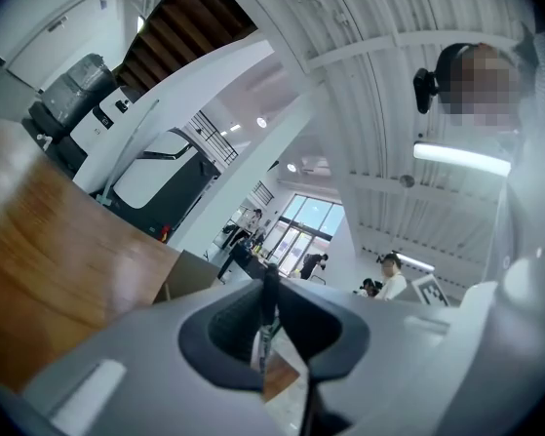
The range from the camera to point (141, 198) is 962 mm.
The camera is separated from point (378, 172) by 1942 mm.
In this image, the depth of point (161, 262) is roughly 384 mm.
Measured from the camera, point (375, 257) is 4484 mm away.
